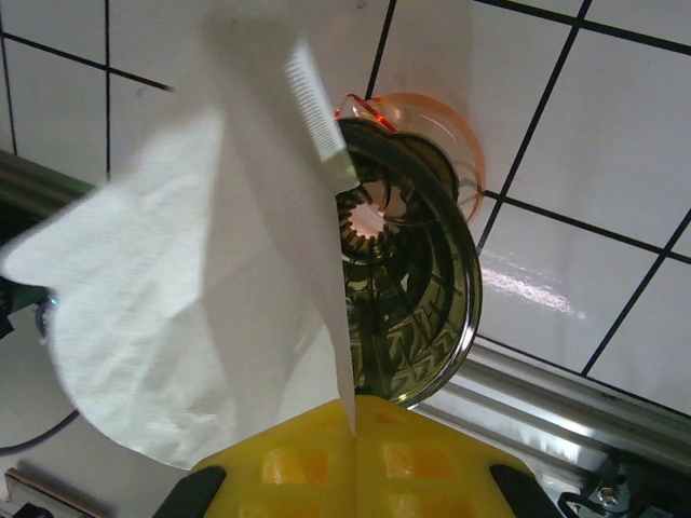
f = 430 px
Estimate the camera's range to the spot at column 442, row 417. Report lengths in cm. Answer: roughly 34 centimetres
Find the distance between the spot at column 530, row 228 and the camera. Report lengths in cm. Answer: roughly 27 centimetres
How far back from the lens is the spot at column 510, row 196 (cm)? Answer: roughly 27 centimetres
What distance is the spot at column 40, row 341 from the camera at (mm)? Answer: roughly 462 millimetres
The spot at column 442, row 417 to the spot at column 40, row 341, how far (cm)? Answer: roughly 43 centimetres
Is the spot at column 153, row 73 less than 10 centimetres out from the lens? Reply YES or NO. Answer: NO
